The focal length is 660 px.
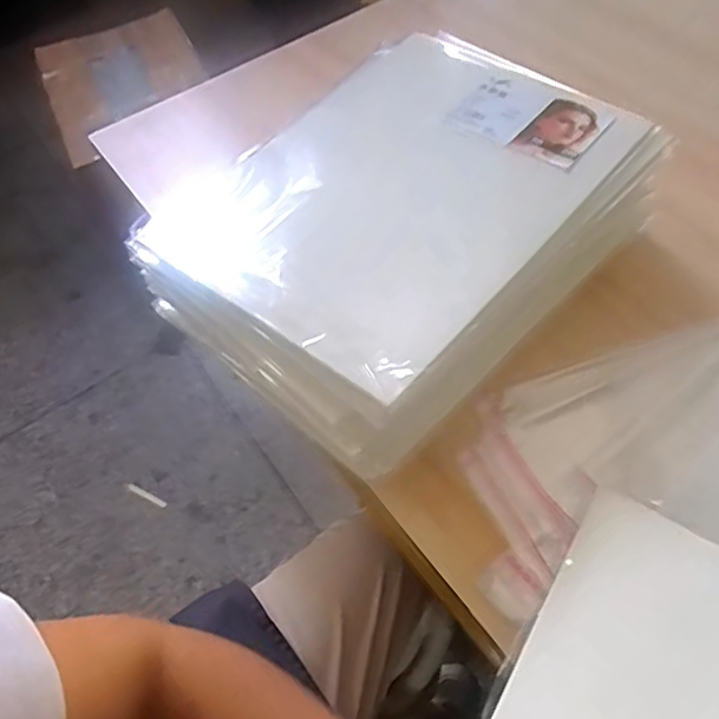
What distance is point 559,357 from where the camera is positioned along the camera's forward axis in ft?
1.892

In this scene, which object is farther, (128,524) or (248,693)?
(128,524)

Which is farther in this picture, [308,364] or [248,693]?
[308,364]

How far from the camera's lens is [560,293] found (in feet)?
1.821

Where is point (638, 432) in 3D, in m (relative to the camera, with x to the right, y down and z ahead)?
(0.227, 0.060, 0.544)

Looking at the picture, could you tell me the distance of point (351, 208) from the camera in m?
0.543

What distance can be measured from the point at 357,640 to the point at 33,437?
1190 mm

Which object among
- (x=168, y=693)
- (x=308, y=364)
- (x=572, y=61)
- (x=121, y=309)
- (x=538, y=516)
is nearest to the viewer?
(x=168, y=693)

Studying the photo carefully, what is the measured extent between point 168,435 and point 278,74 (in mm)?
911

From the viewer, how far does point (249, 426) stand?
1.490 m

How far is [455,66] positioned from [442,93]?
3.5cm

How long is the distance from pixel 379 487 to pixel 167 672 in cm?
20.5

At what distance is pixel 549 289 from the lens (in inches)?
21.20

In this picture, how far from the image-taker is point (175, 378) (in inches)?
62.59

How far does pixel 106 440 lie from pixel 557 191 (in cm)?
125.3

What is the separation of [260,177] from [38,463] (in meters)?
1.155

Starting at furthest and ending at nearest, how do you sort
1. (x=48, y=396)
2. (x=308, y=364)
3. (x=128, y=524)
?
(x=48, y=396)
(x=128, y=524)
(x=308, y=364)

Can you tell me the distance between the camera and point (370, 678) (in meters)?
0.562

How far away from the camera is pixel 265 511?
140.9 cm

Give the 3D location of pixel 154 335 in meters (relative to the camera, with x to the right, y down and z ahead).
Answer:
(-0.512, -0.059, 1.641)

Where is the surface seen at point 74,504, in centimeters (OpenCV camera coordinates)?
(-60.1, 30.7, 138.7)

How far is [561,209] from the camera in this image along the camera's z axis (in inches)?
20.54

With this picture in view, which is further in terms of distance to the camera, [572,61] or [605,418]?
[572,61]
